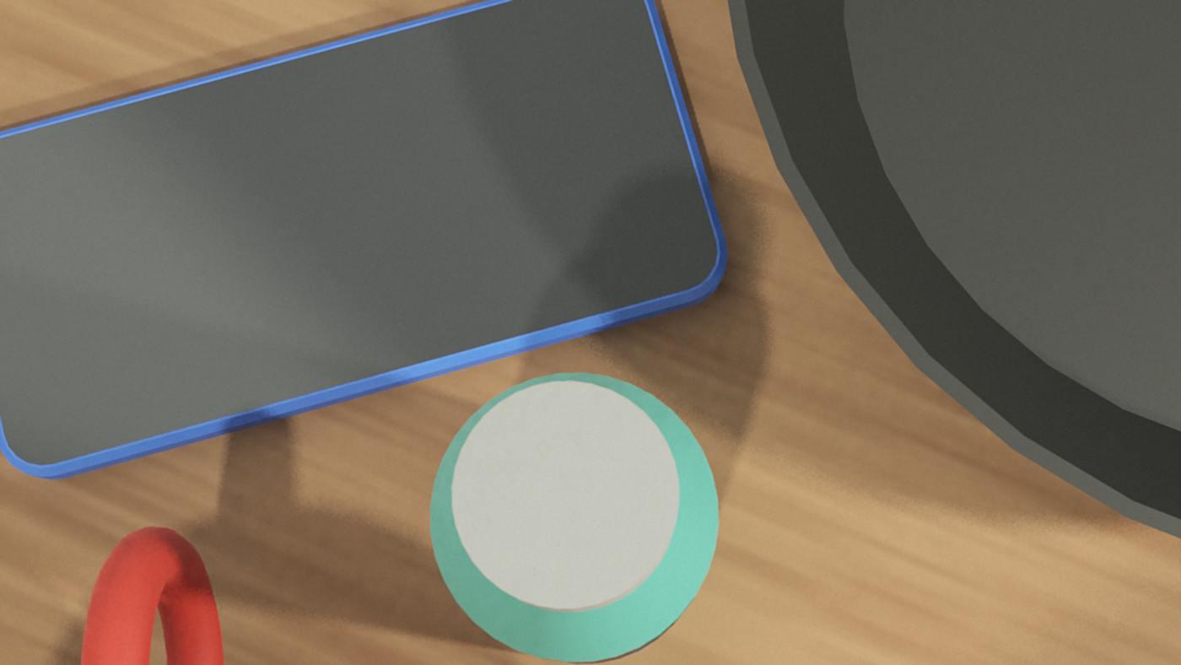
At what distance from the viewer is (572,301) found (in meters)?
0.33

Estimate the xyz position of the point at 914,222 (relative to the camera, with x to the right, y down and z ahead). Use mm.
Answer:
(63, -21, 334)

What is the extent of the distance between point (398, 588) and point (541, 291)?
63 mm

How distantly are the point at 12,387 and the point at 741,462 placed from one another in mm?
140

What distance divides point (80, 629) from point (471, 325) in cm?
9.4

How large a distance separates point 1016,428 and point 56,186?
18.8cm

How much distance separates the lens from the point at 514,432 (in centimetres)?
22.8

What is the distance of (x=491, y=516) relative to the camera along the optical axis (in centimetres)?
22.6

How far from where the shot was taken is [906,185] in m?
0.34

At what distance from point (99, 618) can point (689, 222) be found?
135mm

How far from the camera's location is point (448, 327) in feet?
1.08

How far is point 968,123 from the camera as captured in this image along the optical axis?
1.108 feet

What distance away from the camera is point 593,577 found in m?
0.22

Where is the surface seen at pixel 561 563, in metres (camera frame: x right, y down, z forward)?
(-0.004, 0.030, 0.224)

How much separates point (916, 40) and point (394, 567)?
0.15m

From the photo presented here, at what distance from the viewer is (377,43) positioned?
34.0 centimetres

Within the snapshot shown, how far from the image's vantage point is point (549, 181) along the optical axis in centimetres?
33.3

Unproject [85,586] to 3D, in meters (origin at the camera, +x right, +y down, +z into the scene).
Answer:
(-0.097, 0.049, 0.329)
